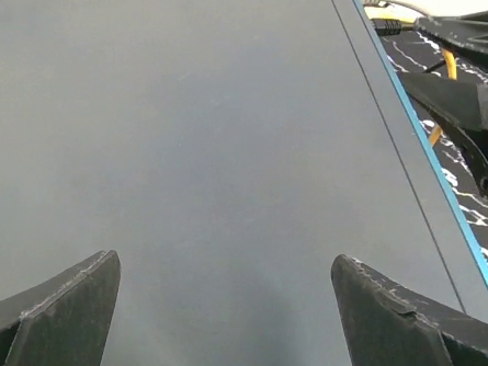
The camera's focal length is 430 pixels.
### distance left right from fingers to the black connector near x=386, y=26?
Right by 125mm

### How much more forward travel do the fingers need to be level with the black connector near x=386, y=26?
About 251mm

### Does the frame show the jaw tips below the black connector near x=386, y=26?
Yes

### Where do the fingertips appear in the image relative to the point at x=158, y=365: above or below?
Above

